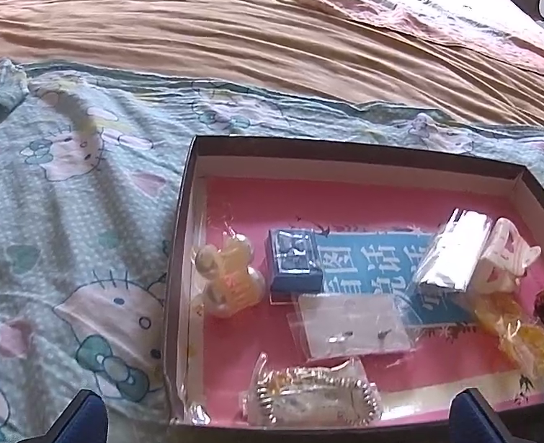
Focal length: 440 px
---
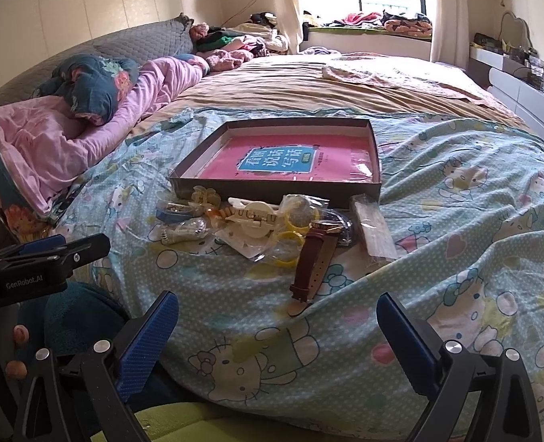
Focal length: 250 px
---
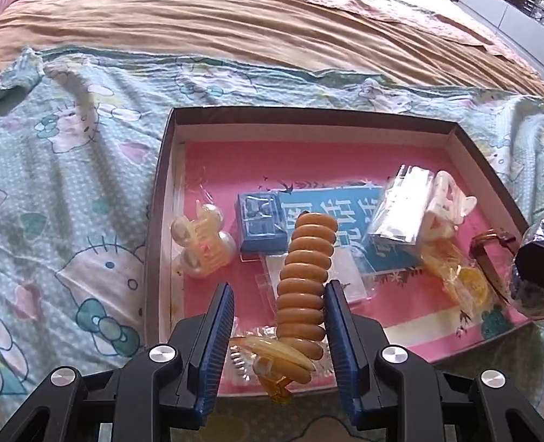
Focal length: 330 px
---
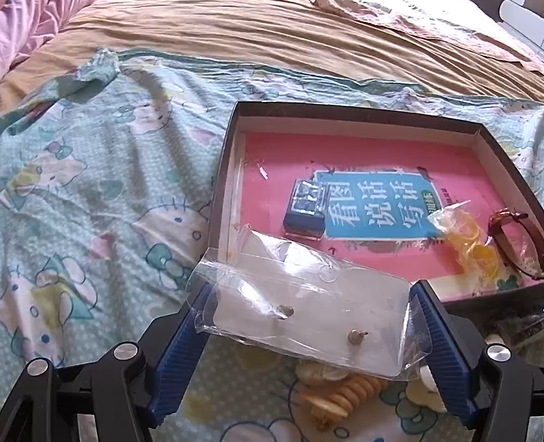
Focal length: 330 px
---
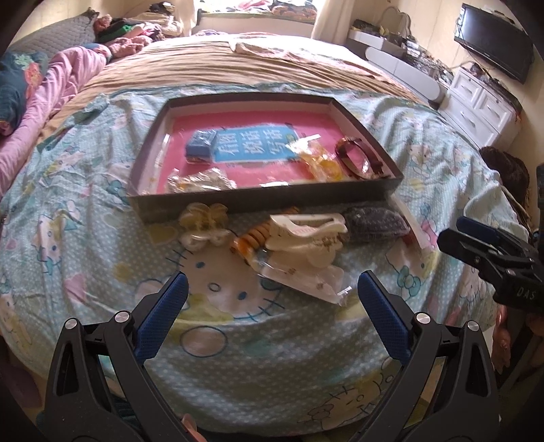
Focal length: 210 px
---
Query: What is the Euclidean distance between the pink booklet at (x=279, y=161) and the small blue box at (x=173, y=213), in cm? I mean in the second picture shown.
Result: About 19.1cm.
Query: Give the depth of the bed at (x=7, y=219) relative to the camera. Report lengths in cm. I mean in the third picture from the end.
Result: About 21.9cm.
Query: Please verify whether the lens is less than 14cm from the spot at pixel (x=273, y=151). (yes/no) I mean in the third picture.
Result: No.
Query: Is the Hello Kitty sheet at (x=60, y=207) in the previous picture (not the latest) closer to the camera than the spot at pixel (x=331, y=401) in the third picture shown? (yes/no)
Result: No.
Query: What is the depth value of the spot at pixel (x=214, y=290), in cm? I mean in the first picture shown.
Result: About 24.1cm.
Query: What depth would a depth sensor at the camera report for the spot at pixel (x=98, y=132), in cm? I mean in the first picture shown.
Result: About 36.8cm.
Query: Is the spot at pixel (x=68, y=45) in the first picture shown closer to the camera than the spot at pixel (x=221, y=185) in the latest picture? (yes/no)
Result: No.
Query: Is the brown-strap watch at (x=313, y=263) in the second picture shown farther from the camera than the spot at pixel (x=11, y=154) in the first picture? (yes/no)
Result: No.
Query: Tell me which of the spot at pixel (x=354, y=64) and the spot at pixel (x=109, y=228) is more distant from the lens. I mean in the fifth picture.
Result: The spot at pixel (x=354, y=64).
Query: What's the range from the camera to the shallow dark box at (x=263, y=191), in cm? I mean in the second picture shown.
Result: About 31.5cm.
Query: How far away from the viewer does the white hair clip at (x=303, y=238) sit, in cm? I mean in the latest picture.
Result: About 15.1cm.
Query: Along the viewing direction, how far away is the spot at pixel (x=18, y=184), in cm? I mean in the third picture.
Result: About 24.3cm.
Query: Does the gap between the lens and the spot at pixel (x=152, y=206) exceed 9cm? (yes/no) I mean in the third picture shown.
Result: Yes.
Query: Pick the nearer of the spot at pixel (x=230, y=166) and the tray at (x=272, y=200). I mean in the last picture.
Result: The tray at (x=272, y=200).
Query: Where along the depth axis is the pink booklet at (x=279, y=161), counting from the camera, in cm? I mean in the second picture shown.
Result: About 40.0cm.
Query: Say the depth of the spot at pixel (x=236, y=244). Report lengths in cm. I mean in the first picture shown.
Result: About 24.3cm.
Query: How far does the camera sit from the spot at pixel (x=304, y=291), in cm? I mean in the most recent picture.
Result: About 15.1cm.
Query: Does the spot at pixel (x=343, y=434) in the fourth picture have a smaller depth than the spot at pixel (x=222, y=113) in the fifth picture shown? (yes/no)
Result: Yes.
